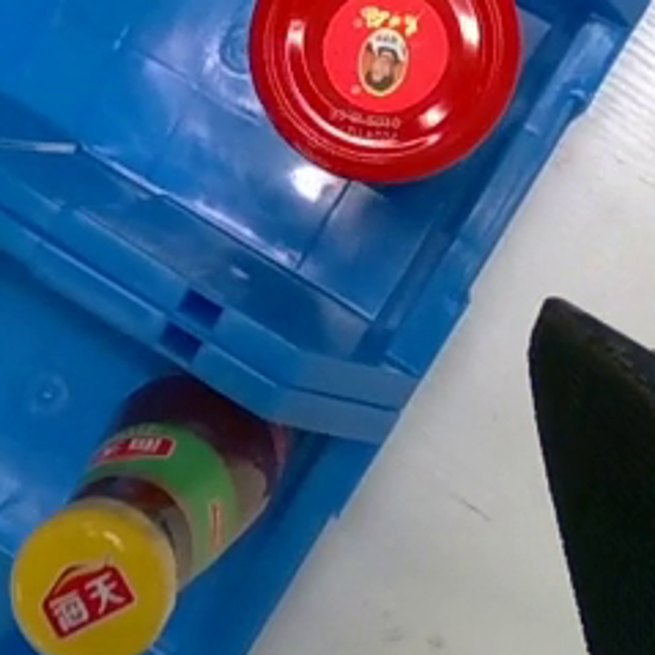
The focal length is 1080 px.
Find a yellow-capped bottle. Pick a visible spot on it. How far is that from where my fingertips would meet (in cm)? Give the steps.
Where the fingertips would meet: pixel (207, 317), depth ~ 14.9 cm
Yellow-capped bottle: pixel (187, 470), depth ~ 25.9 cm
Ahead = object depth - fingertip depth = 25.9 - 14.9 = 11.0 cm
Right of the fingertips ~ -0.9 cm
Down from the fingertips ~ 4.9 cm
Straight-line distance = sqrt(ahead**2 + right**2 + down**2) = sqrt(11.0**2 + (-0.9)**2 + 4.9**2) = 12.1 cm
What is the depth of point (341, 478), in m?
0.346
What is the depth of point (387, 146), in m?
0.260
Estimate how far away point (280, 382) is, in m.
0.293
